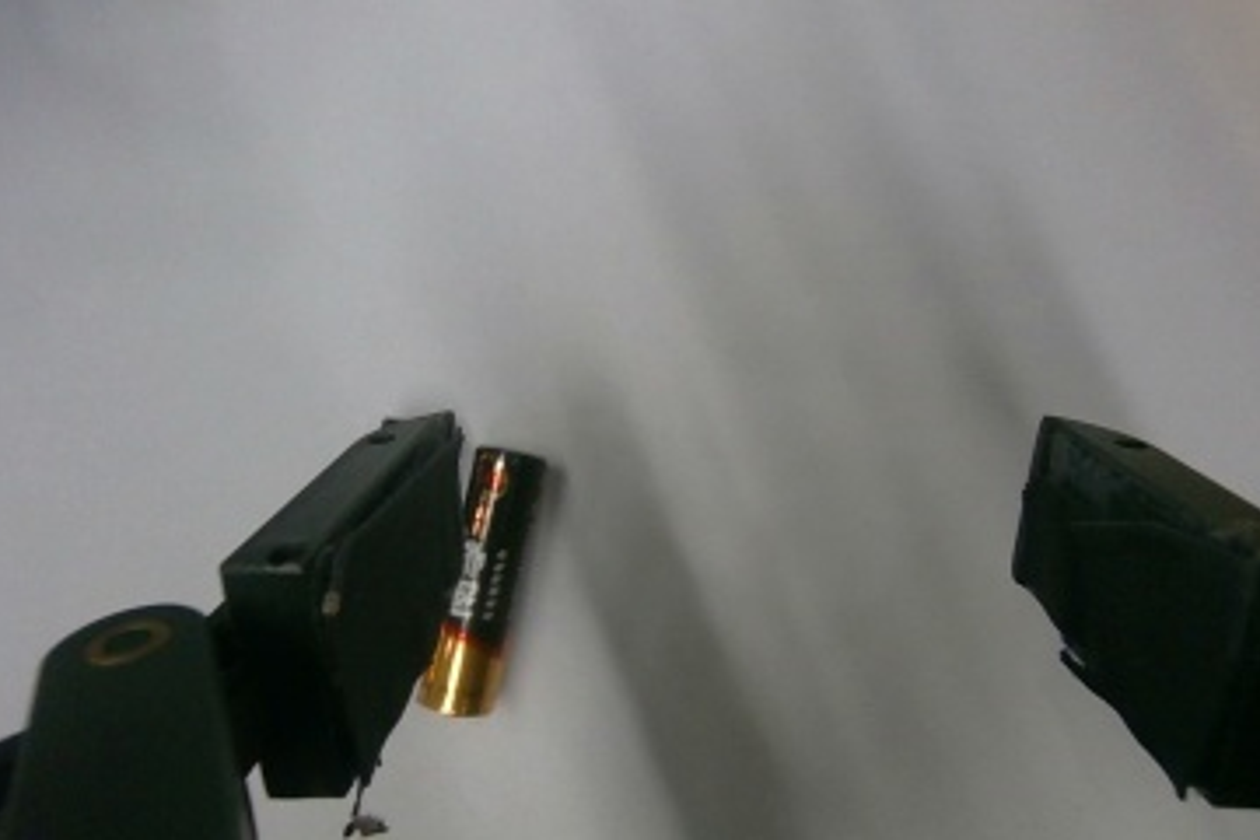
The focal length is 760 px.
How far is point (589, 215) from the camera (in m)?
0.17
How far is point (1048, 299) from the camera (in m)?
0.17
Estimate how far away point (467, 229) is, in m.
0.16
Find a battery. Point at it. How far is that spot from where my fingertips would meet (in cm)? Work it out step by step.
Where the fingertips would meet: at (724, 463), depth ≈ 11.2 cm
Battery: at (460, 680), depth ≈ 14.1 cm
Forward = object depth - fingertip depth = 14.1 - 11.2 = 2.9 cm
Right of the fingertips ≈ -4.7 cm
Down from the fingertips ≈ 4.2 cm
Straight-line distance = √(forward² + right² + down²) = √(2.9² + (-4.7)² + 4.2²) = 6.9 cm
